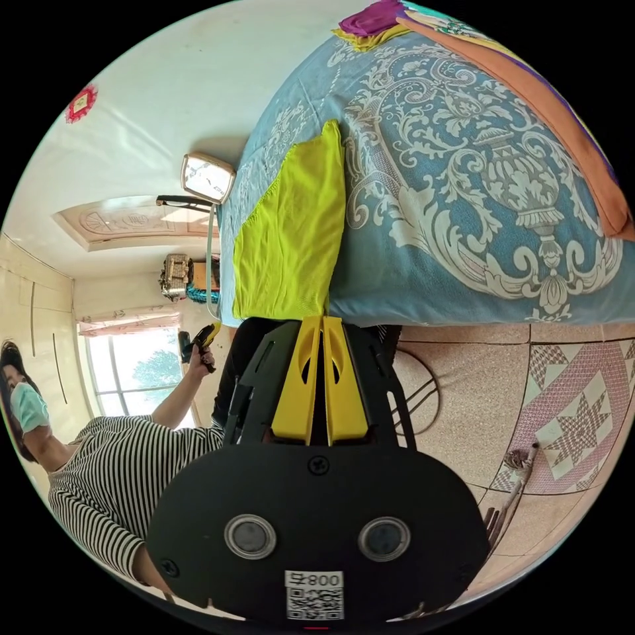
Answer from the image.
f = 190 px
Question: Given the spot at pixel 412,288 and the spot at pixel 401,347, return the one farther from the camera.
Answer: The spot at pixel 401,347

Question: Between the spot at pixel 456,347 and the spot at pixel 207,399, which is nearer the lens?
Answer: The spot at pixel 456,347

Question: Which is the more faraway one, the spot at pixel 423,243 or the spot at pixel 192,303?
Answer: The spot at pixel 192,303

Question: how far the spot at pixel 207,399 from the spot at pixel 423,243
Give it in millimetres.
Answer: Approximately 4556 millimetres

